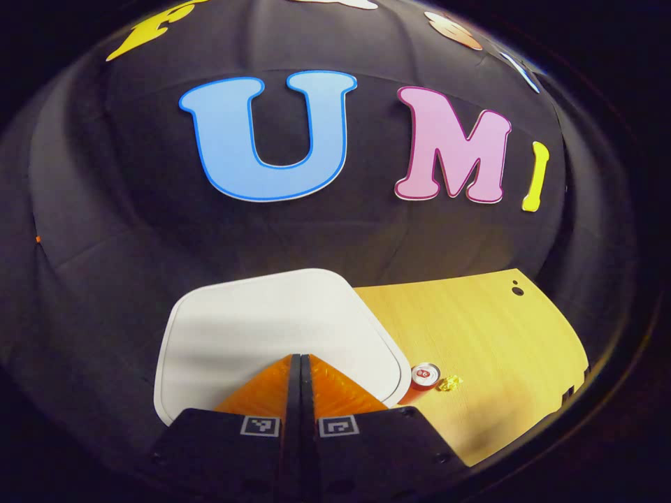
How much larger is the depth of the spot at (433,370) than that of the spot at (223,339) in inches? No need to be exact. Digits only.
5

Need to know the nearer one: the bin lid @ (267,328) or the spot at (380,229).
bin lid @ (267,328)

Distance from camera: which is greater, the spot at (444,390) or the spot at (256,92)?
spot at (444,390)

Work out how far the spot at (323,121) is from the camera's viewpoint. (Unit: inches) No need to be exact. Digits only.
14

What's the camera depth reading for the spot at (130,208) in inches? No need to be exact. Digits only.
15

